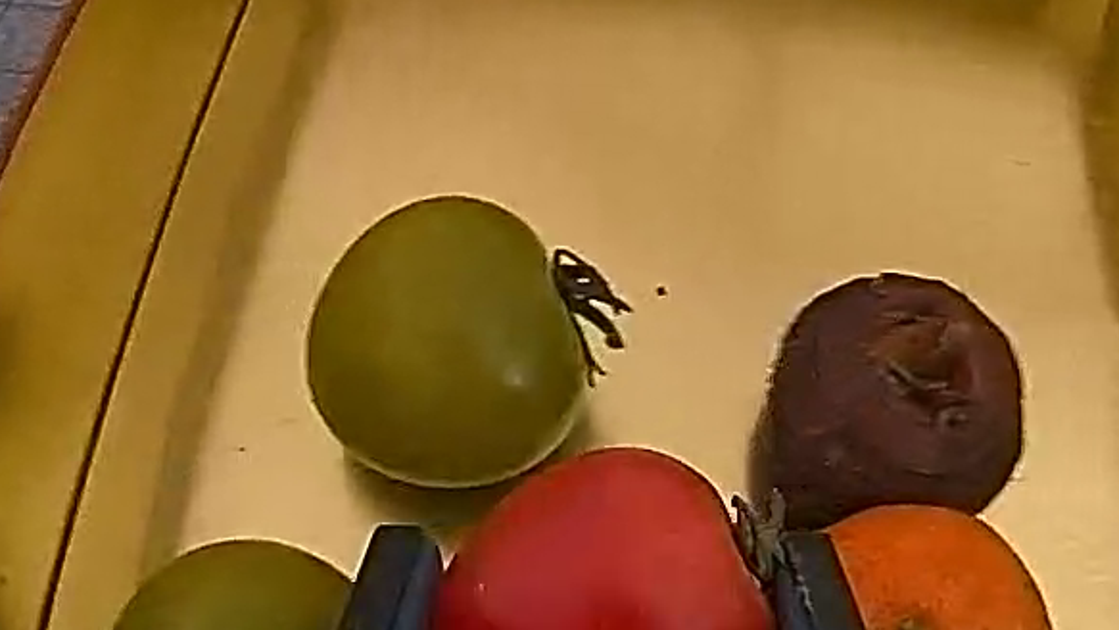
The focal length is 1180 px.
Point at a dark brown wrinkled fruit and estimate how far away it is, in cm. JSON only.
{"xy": [893, 381], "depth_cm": 14.7}
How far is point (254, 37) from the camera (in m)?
0.202
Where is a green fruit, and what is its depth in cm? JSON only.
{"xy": [210, 615], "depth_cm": 11.8}
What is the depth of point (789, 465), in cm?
15.3
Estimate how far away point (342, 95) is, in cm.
19.7
